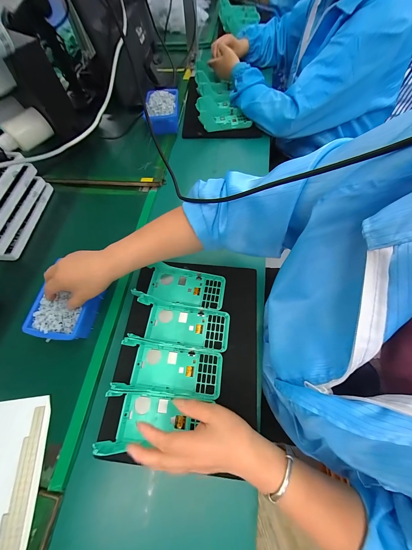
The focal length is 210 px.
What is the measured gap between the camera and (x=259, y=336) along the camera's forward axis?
42.6 centimetres

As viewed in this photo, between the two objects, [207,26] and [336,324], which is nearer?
[336,324]

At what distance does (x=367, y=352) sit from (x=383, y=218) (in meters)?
0.104

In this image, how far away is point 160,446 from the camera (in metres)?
0.243

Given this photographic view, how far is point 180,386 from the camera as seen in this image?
0.358 metres

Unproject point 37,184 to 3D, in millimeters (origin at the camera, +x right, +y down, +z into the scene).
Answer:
(-416, -222, 514)

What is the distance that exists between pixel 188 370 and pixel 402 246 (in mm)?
338

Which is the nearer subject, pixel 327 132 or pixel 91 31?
pixel 91 31

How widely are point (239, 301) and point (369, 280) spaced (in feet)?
0.911

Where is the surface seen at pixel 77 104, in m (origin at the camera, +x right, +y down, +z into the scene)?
(-0.446, -0.589, 0.720)

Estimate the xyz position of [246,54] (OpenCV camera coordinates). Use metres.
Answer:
(0.148, -0.804, 0.759)

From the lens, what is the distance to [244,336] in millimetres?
422

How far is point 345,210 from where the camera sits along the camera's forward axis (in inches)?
7.52

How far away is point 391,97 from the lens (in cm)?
62.2

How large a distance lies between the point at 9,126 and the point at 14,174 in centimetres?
18.3

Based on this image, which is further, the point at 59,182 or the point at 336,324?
the point at 59,182

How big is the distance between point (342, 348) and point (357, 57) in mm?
721

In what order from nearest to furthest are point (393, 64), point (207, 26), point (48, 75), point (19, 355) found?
point (19, 355), point (48, 75), point (393, 64), point (207, 26)

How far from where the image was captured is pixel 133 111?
0.680 meters

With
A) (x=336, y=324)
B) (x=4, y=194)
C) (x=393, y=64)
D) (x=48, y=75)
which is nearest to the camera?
(x=336, y=324)

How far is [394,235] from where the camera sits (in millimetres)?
151

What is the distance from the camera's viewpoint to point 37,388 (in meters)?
0.363

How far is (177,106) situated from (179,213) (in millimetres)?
517
